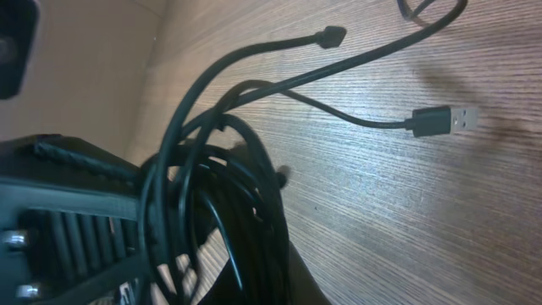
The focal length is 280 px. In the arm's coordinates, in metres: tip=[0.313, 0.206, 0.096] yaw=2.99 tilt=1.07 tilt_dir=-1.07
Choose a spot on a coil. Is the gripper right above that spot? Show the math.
Coil: pixel (212, 182)
Where the gripper would land: (404, 251)
Offset right in the image ≈ -0.008 m
Offset up in the image ≈ 0.023 m
Image right, in the arm's axes = (cos(yaw), sin(yaw)) = (cos(2.99), sin(2.99)) = (-0.989, 0.151)
Image up, in the arm's axes = (-sin(yaw), cos(yaw)) = (-0.151, -0.989)
Move = offset right · image right + offset up · image up = -0.008 · (-0.989, 0.151) + 0.023 · (-0.151, -0.989) = (0.004, -0.024) m
Goal = tip + move = (0.313, 0.206) + (0.004, -0.024) = (0.317, 0.182) m
Distance to move = √(0.004² + (-0.024)²) = 0.024 m
Lined up (within 0.02 m)? 0.024 ≥ 0.02, so no
